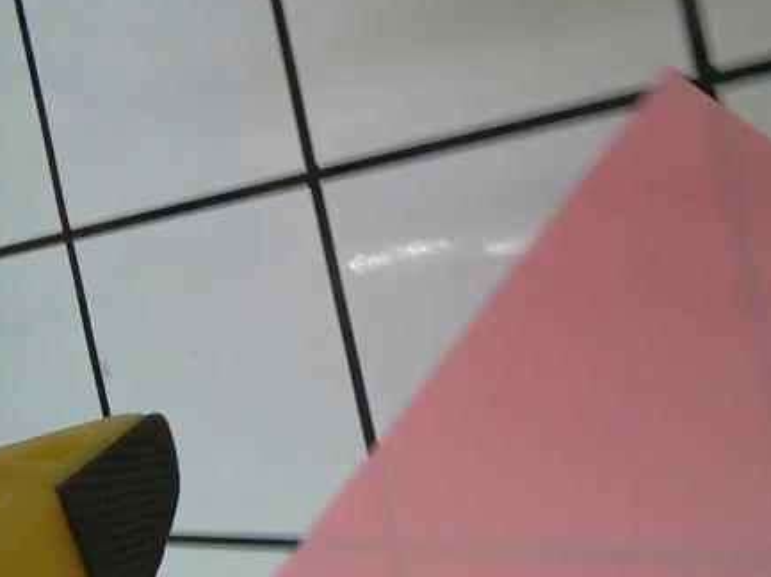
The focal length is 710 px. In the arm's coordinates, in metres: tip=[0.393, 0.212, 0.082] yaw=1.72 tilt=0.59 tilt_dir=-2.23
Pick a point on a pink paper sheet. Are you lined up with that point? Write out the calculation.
Pink paper sheet: at (588, 455)
Spot straight below the gripper: (610, 327)
Gap right in the picture ≈ -0.006 m
Gap up in the picture ≈ -0.031 m
Picture right, in the arm's axes = (cos(yaw), sin(yaw)) = (cos(1.72), sin(1.72)) = (-0.149, 0.989)
Picture up, in the arm's axes = (-sin(yaw), cos(yaw)) = (-0.989, -0.149)
Move = gap right · picture right + gap up · picture up = -0.006 · (-0.149, 0.989) + (-0.031) · (-0.989, -0.149) = (0.032, -0.001) m
Goal = tip + move = (0.393, 0.212) + (0.032, -0.001) = (0.425, 0.211) m
Distance to move = √(0.032² + (-0.001)²) = 0.032 m
Lined up (within 0.02 m)? 0.032 ≥ 0.02, so no
